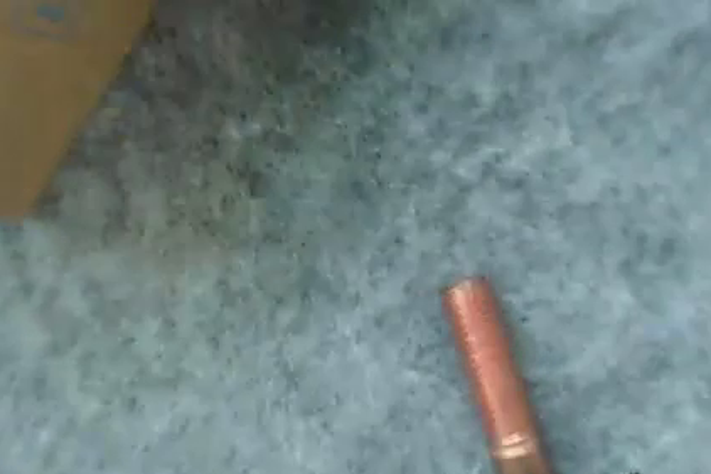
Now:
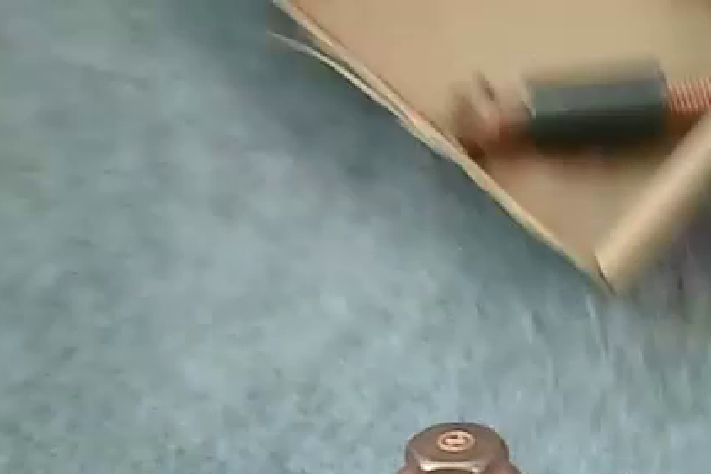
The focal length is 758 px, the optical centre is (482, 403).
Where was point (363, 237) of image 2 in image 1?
out of view
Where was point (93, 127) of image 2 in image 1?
out of view
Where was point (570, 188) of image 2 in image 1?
out of view
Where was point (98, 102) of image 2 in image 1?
out of view
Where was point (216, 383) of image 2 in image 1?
out of view
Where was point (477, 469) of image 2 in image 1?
moved
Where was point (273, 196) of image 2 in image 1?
out of view
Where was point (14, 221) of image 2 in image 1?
out of view
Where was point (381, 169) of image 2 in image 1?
out of view
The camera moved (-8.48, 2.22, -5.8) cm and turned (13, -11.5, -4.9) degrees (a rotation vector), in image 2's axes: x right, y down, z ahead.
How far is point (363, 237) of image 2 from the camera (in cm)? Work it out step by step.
In image 1: out of view, so can't triangulate
Estimated depth ≈ 22.4 cm
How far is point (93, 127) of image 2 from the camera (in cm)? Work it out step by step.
In image 1: out of view, so can't triangulate
Estimated depth ≈ 24.4 cm
